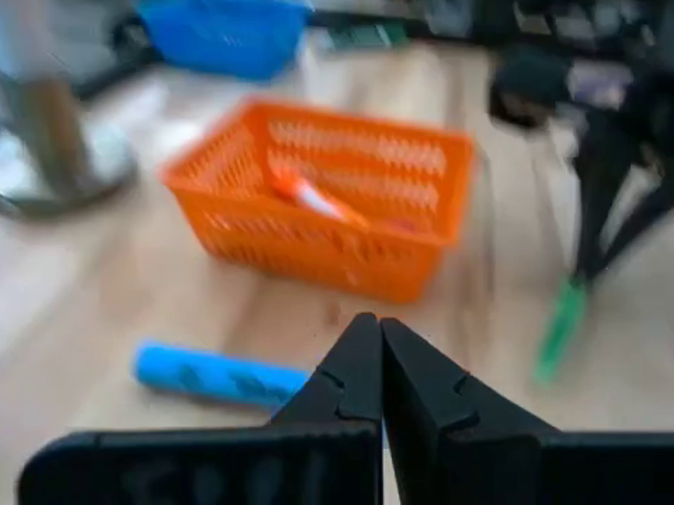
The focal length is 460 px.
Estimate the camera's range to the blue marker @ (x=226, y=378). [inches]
7.3 inches
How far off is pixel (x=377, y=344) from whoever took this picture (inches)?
3.4 inches
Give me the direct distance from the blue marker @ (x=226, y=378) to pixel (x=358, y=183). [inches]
6.4 inches
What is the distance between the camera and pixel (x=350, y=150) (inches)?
11.6 inches
